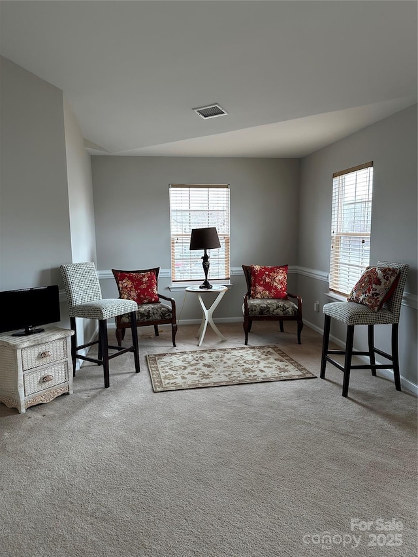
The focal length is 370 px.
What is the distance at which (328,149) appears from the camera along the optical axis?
4.66 meters

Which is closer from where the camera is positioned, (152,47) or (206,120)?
(152,47)

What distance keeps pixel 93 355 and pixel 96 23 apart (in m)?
3.19

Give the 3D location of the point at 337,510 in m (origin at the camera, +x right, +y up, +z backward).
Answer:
(0.64, -1.15, -1.85)

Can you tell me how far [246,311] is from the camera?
4.54 m

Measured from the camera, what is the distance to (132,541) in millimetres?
1677

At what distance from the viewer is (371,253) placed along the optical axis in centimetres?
377

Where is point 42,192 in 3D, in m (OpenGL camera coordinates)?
(-1.43, 0.74, -3.21)

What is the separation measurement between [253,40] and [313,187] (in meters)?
3.14

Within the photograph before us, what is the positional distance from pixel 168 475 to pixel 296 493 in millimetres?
712

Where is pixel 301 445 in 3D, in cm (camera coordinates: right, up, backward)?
(60, -107, -240)

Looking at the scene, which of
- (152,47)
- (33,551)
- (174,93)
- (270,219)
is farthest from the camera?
(270,219)

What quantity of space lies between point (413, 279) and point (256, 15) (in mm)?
2362

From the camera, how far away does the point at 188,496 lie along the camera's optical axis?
1.95 metres

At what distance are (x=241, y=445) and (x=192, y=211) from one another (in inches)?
146

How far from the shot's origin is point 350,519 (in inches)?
70.7

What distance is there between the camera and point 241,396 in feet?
10.2

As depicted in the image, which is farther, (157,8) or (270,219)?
(270,219)

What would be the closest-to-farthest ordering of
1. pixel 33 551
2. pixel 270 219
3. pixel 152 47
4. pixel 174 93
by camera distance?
pixel 33 551 → pixel 152 47 → pixel 174 93 → pixel 270 219

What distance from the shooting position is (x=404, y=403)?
2.97m

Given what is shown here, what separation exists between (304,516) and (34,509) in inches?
52.8

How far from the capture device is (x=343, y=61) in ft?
7.89
